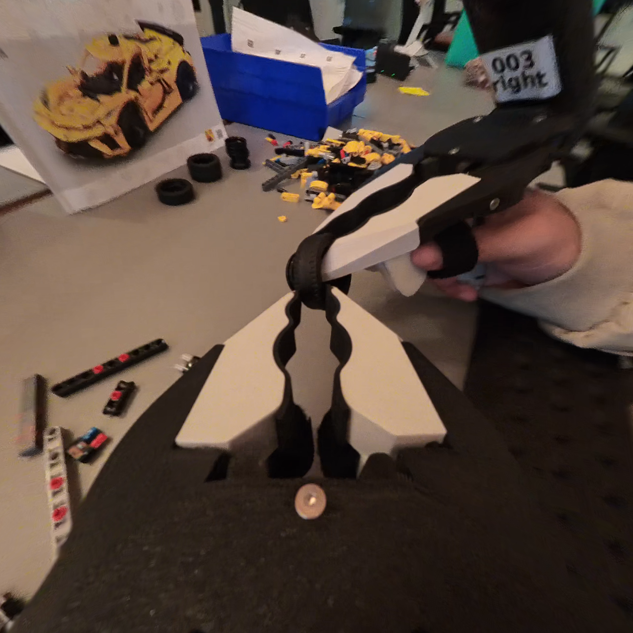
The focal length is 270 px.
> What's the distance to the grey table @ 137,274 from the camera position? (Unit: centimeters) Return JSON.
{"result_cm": 25.5}
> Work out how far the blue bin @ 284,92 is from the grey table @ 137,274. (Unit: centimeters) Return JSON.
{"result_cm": 39.6}
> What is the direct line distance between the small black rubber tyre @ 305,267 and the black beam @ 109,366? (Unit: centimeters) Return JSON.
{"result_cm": 16.1}
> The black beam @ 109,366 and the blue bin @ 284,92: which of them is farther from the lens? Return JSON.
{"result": "blue bin"}
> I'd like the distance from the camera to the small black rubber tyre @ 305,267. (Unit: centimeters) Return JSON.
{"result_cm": 14.2}
